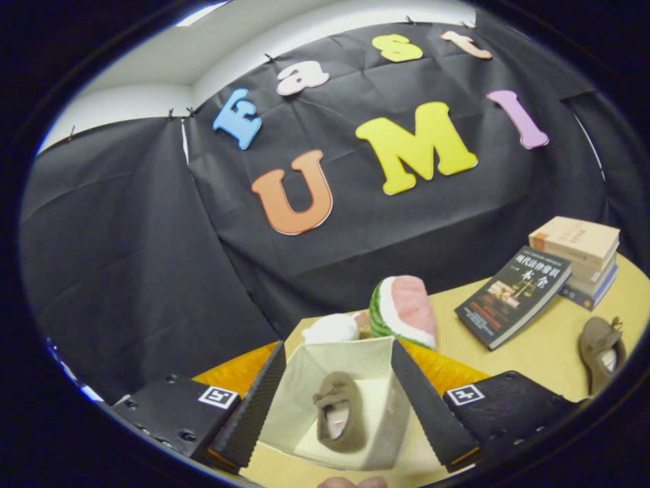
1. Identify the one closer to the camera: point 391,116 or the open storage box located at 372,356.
open storage box located at 372,356
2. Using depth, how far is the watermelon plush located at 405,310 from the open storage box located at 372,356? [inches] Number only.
5.7
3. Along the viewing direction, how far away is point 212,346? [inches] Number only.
30.3
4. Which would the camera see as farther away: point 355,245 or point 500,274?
point 355,245
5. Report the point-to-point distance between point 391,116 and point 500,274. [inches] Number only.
26.7
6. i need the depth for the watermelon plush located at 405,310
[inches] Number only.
16.4
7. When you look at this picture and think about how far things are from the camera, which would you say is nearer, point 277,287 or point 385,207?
point 385,207
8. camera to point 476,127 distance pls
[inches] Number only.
20.3
